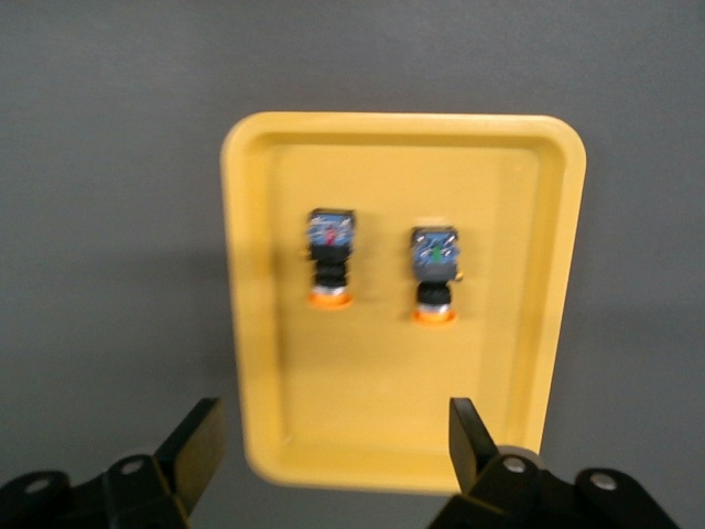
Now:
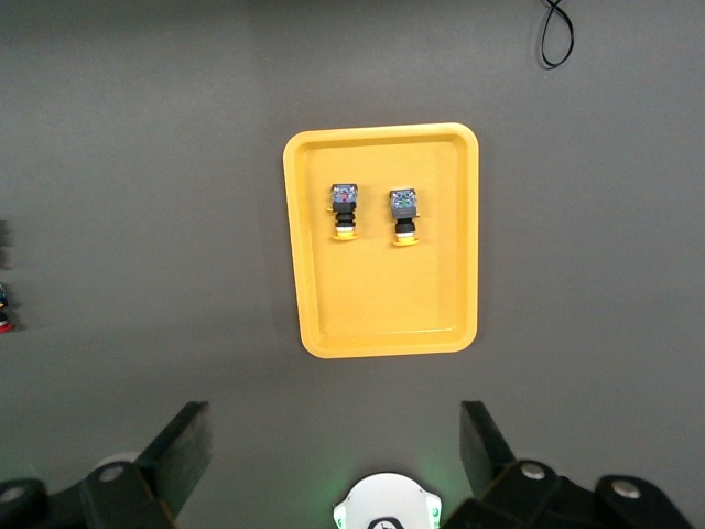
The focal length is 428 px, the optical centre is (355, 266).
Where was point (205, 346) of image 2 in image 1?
[103, 439]
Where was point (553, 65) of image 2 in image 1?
out of view
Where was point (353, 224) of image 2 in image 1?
[344, 281]
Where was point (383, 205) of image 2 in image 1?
[399, 250]
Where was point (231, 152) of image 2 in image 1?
[143, 139]
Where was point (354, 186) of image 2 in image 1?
[350, 217]
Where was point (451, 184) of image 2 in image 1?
[521, 224]
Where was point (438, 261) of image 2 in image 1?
[485, 350]
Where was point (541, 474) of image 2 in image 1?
on the gripper
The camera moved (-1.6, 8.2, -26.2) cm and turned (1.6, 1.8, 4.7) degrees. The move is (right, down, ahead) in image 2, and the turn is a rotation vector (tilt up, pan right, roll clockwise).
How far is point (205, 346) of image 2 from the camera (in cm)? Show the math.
Same point in image 1: (103, 439)
Lens distortion: small
Without the rotation = (103, 439) rotated by (-1.6, -1.8, -4.7) degrees = (97, 478)
Shift in y = 478 − 346 = 132 px
Pixels from centre = 478 − 266 = 212 px
Depth = (focal length × move down − pixels from centre × move ahead) / shift = (428 × 8.2 − 212 × (-26.2)) / 132 = (3509.6 − (-5554.4)) / 132 = 9064 / 132 = 68.7 cm
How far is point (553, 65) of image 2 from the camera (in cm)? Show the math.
Same point in image 1: out of view, so can't triangulate
Estimated depth ≈ 56.9 cm
